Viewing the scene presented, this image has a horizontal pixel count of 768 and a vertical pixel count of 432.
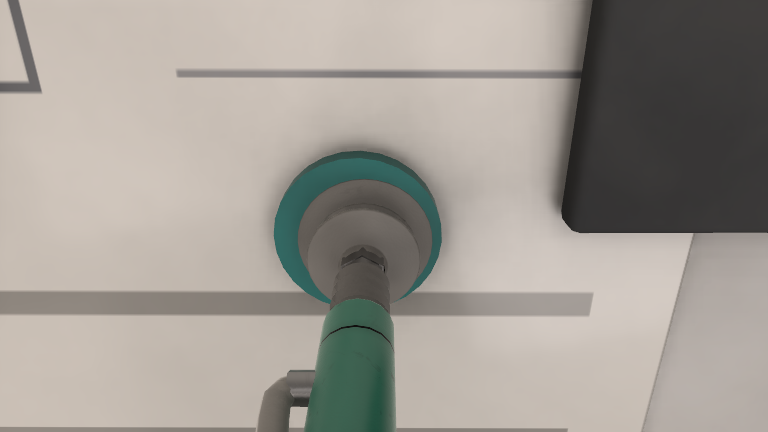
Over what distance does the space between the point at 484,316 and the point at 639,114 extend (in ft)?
0.291

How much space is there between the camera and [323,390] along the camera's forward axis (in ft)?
0.343

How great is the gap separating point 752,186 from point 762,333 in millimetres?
77

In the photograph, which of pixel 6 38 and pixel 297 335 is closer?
pixel 6 38

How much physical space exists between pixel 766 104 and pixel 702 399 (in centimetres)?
12.8

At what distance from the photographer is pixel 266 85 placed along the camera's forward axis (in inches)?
6.54

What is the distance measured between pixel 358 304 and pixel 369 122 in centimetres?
6.6

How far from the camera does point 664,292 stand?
0.645ft

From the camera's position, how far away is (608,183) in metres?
0.164

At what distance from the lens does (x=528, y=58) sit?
0.534 ft

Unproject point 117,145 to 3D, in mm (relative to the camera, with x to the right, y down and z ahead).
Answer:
(-86, -23, 174)

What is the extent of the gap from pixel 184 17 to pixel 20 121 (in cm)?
6.5

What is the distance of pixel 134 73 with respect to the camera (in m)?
0.165

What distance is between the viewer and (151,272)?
0.193 m

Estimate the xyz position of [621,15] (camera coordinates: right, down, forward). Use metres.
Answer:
(0.064, -0.054, 0.144)

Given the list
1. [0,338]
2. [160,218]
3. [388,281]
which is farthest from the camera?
[0,338]

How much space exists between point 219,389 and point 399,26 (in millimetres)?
155

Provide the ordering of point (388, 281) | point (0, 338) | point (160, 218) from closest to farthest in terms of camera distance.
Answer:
point (388, 281) < point (160, 218) < point (0, 338)

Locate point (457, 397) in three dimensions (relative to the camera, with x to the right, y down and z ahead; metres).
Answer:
(0.030, 0.073, 0.217)

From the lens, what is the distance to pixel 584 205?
0.548 feet

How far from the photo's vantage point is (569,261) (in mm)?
191

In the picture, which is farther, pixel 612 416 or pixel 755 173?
pixel 612 416

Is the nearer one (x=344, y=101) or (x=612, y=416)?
(x=344, y=101)
